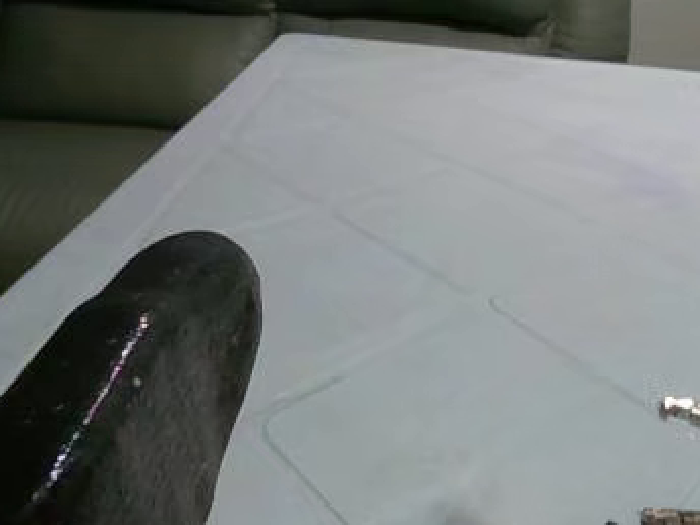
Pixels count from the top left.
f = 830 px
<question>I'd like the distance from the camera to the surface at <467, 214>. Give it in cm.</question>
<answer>41.5cm</answer>
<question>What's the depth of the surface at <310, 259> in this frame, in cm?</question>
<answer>35.7cm</answer>
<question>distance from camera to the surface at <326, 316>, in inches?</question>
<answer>12.2in</answer>
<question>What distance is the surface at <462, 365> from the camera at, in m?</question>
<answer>0.284m</answer>
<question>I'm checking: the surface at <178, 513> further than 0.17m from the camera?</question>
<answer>No</answer>
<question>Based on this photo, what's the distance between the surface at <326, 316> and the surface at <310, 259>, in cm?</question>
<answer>5.2cm</answer>
